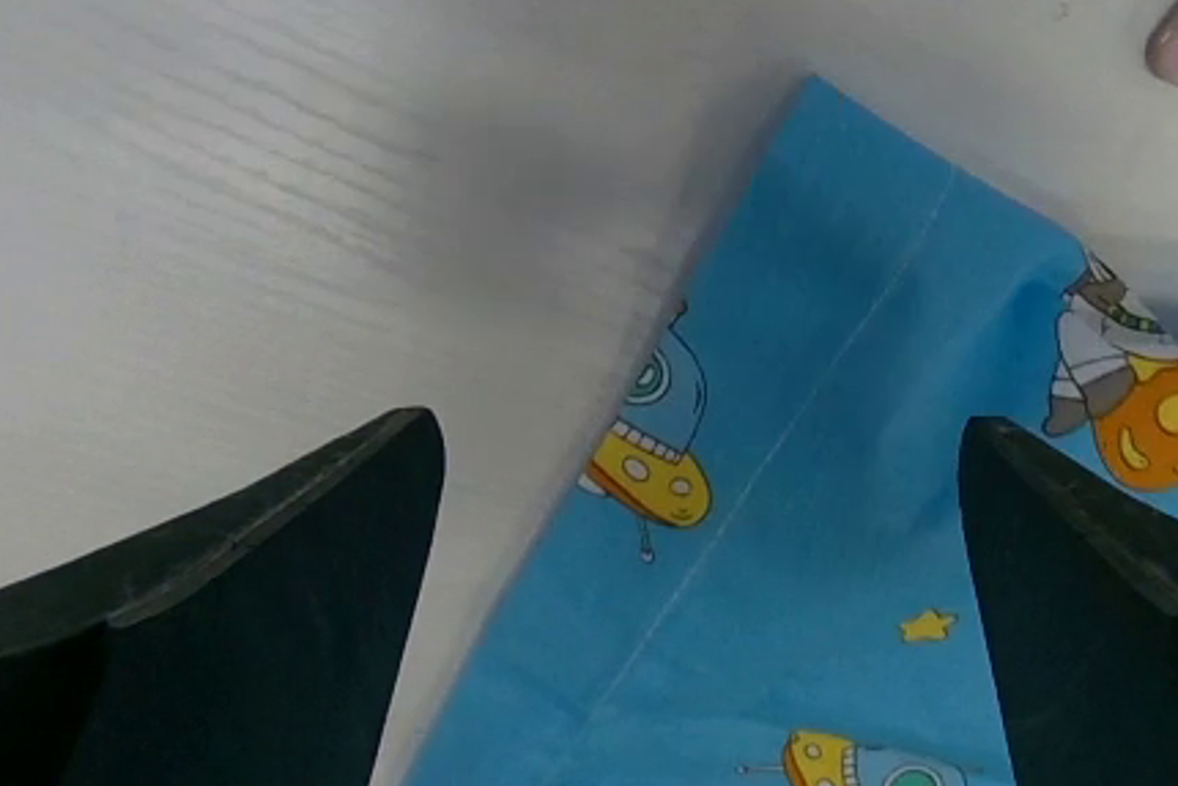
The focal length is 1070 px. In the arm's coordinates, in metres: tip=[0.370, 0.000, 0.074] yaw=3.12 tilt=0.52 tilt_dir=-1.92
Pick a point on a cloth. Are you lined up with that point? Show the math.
Cloth: at (716, 735)
Spot straight below the gripper: (659, 297)
Gap right in the picture: about 0.010 m
Gap up in the picture: about -0.105 m
Picture right, in the arm's axes = (cos(yaw), sin(yaw)) = (cos(3.12), sin(3.12)) = (-1.000, 0.022)
Picture up, in the arm's axes = (-sin(yaw), cos(yaw)) = (-0.022, -1.000)
Move = gap right * picture right + gap up * picture up = 0.010 * (-1.000, 0.022) + (-0.105) * (-0.022, -1.000) = (-0.008, 0.105) m
Goal = tip + move = (0.370, 0.000) + (-0.008, 0.105) = (0.362, 0.105) m
Length of the move = sqrt((-0.008)^2 + 0.105^2) = 0.105 m
Lined up (within 0.02 m)? 0.105 >= 0.02, so no
